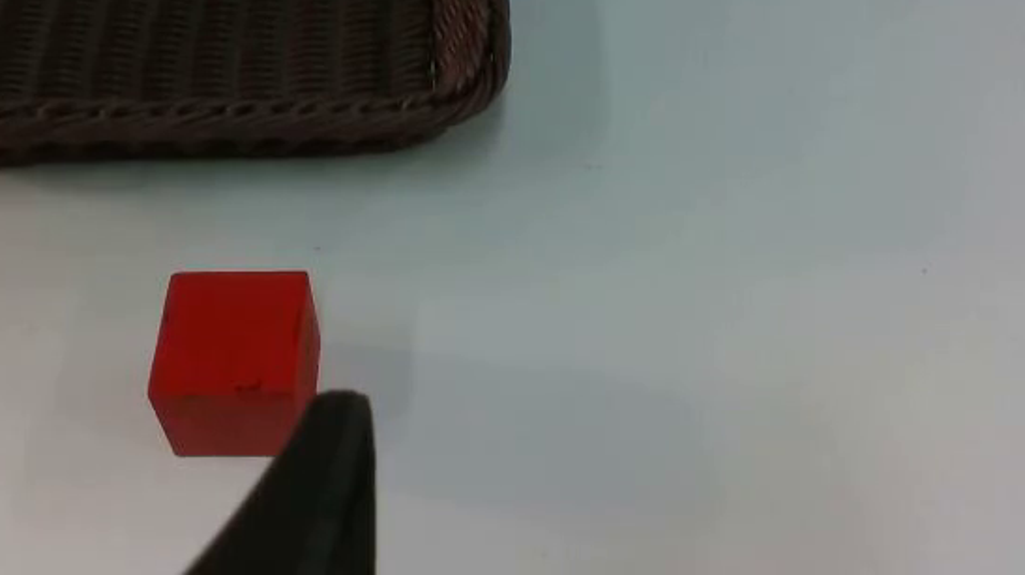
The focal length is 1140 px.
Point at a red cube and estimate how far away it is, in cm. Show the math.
Pixel: (240, 341)
Edges: (234, 274), (234, 456)
Span in pixels = 456 - 274 = 182 px
Actual span ≈ 6.5 cm
Depth = focal length * actual span / span in pixels = 1140 * 6.5 / 182 = 40.7 cm
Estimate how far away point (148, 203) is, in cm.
48.6
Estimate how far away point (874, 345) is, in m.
0.427
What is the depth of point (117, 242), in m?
0.474
